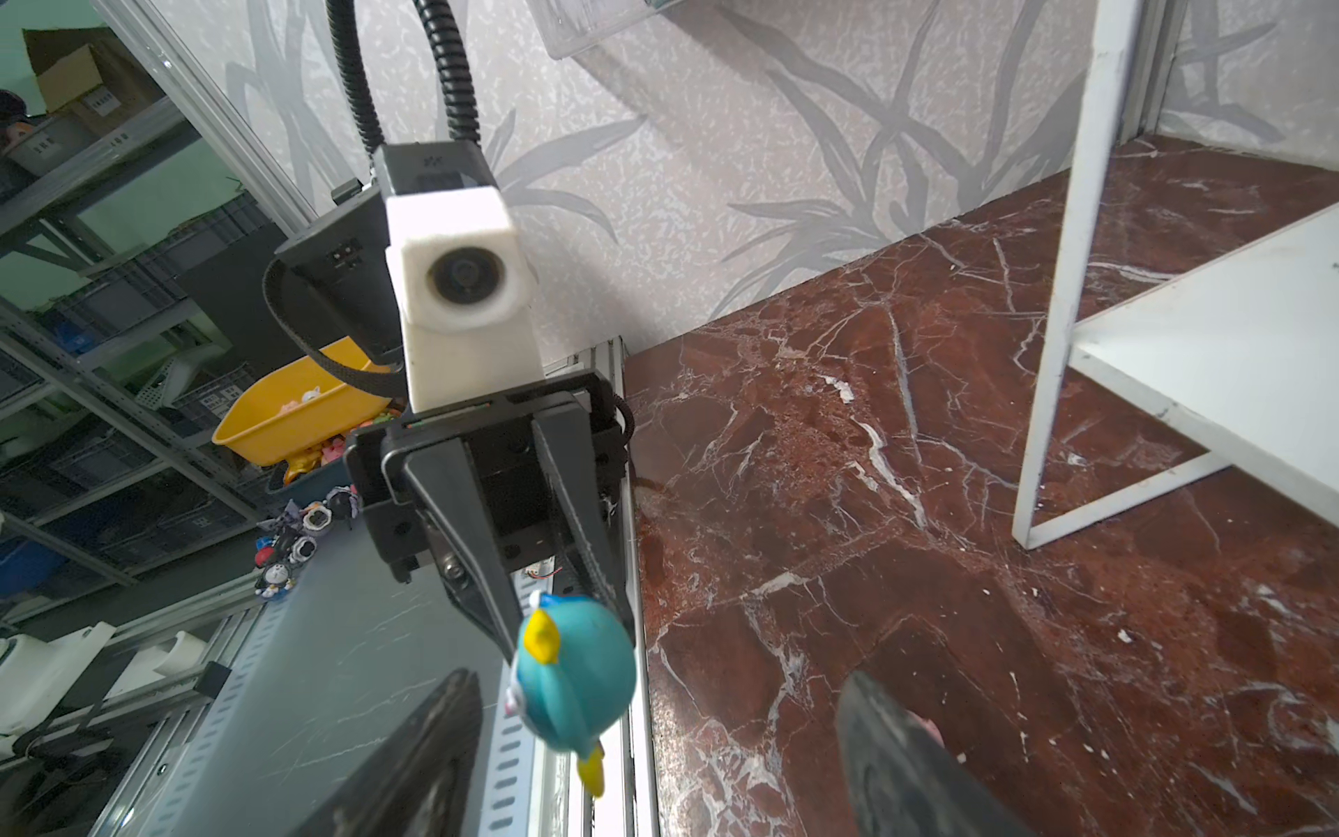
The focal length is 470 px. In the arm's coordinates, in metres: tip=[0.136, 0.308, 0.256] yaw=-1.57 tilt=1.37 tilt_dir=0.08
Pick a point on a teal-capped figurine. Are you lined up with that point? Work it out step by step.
Teal-capped figurine: pixel (574, 667)
Going straight down, the gripper lands: below the image
Offset right in the image ≈ -0.014 m
Offset up in the image ≈ 0.005 m
Image right, in the arm's axes = (cos(yaw), sin(yaw)) = (cos(-1.57), sin(-1.57)) = (0.001, -1.000)
Image up, in the arm's axes = (-sin(yaw), cos(yaw)) = (1.000, 0.001)
Move = offset right * image right + offset up * image up = -0.014 * (0.001, -1.000) + 0.005 * (1.000, 0.001) = (0.005, 0.014) m
New position = tip + move = (0.136, 0.308) + (0.005, 0.014) = (0.141, 0.322) m
Length of the move = sqrt(0.005^2 + 0.014^2) = 0.015 m
Lined up (within 0.02 m)? 0.015 < 0.02, so yes
